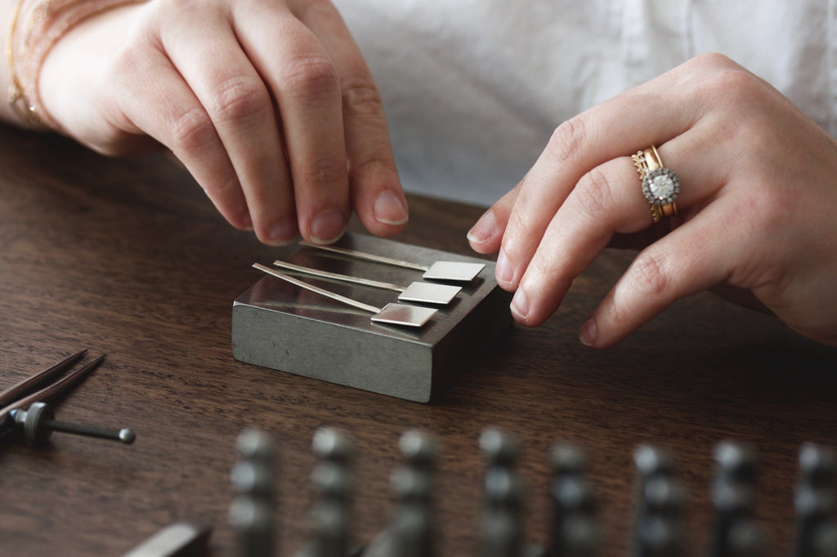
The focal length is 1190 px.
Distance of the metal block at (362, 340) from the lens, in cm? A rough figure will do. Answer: 33 cm
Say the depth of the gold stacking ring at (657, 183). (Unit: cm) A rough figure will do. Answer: 34 cm
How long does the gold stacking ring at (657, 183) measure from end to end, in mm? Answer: 20 mm
